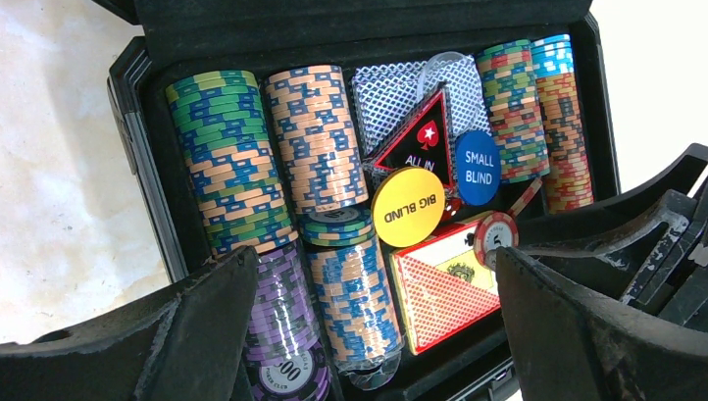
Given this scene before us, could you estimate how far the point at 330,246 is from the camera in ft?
0.696

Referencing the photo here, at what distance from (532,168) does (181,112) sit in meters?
0.216

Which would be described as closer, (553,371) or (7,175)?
(553,371)

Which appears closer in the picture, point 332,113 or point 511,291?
point 511,291

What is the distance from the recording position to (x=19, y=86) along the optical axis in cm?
18.4

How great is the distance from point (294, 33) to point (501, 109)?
15.3 centimetres

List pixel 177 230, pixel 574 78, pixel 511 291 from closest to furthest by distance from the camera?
1. pixel 511 291
2. pixel 177 230
3. pixel 574 78

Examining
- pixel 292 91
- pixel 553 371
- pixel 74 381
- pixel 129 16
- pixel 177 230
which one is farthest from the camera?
pixel 292 91

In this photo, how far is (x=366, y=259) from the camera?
213 mm

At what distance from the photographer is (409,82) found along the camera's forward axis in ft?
0.798

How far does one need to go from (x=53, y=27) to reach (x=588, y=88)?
33.7 cm

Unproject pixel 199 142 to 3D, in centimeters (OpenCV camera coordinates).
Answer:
(-6.4, -2.4, 17.9)

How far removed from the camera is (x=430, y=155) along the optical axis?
24.5 cm

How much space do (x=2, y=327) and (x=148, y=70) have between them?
0.409 ft

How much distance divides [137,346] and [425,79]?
0.210 m

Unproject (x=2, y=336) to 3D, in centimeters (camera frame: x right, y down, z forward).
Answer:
(-14.6, 5.7, 18.2)

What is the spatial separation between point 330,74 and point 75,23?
0.115m

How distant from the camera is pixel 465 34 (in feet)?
0.824

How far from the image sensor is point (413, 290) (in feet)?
0.822

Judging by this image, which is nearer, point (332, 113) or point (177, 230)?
point (177, 230)

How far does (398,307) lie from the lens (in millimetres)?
251

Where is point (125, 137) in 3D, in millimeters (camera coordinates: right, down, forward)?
(-88, -24, 167)

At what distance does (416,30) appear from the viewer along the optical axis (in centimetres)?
22.4
